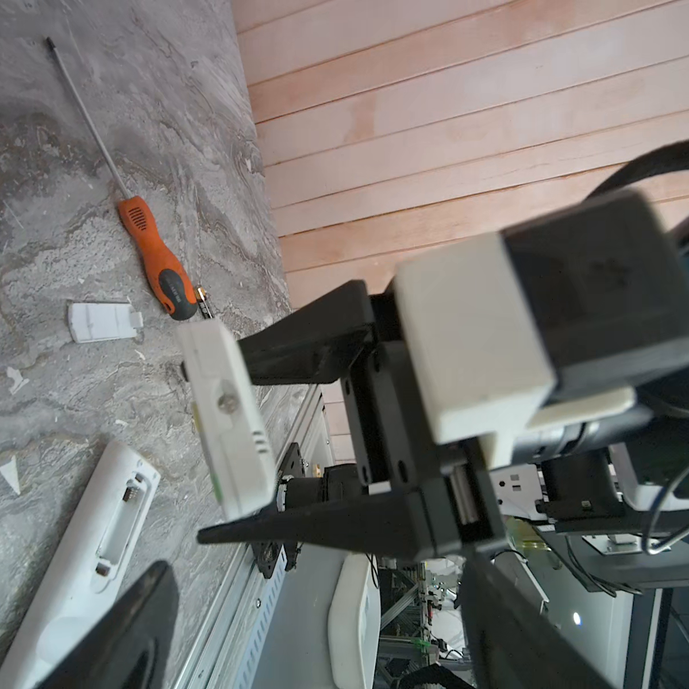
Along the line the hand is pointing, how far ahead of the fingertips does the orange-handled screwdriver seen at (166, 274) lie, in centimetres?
26.0 cm
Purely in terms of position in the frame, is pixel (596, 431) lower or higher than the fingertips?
Higher
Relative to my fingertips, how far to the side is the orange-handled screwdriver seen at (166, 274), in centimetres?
Left 12.3 cm
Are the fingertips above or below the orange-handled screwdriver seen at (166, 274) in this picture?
Below
